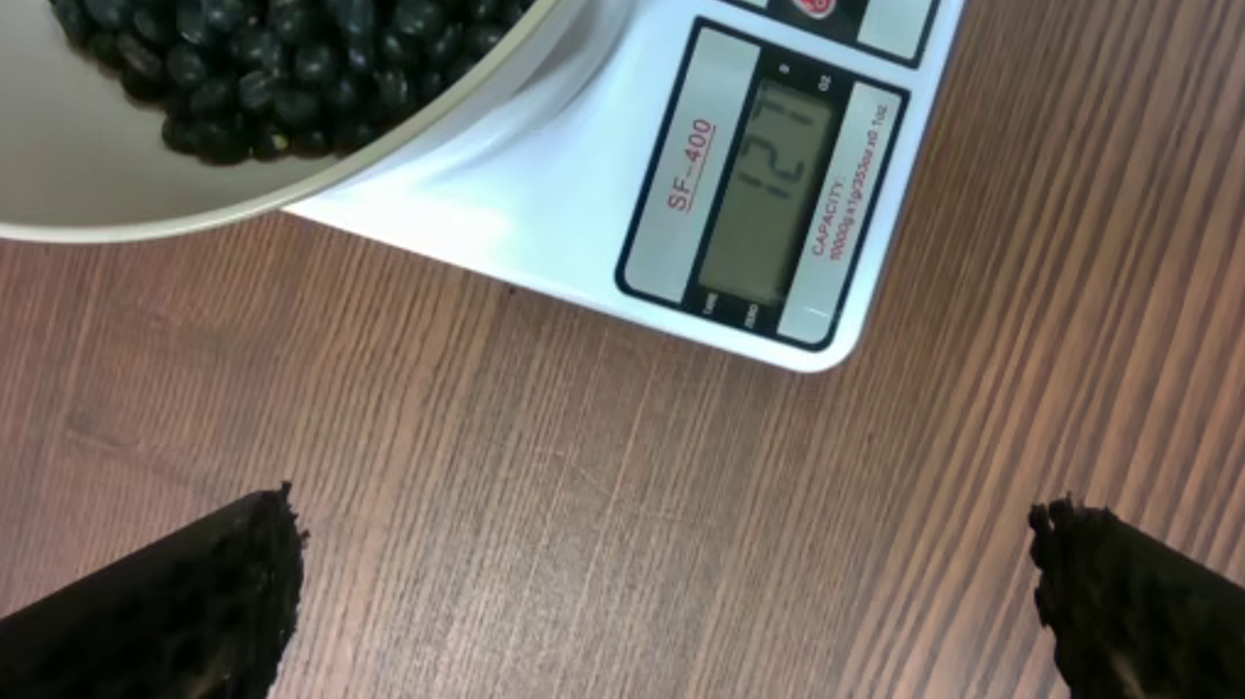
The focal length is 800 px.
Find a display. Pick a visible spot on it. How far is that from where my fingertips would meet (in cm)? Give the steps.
Where the fingertips would meet: pixel (680, 542), depth ≈ 9.5 cm
Display: pixel (765, 212), depth ≈ 19.1 cm
Ahead = object depth - fingertip depth = 19.1 - 9.5 = 9.6 cm
Right of the fingertips ≈ 1.9 cm
Down from the fingertips ≈ -4.5 cm
Straight-line distance = √(ahead² + right² + down²) = √(9.6² + 1.9² + (-4.5)²) = 10.8 cm
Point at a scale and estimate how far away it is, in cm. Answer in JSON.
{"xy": [672, 192], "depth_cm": 18.8}
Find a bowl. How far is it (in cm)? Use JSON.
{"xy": [40, 163], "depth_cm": 13.9}
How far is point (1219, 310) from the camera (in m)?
0.208
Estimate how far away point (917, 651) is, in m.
0.210
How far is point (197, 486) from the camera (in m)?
0.212
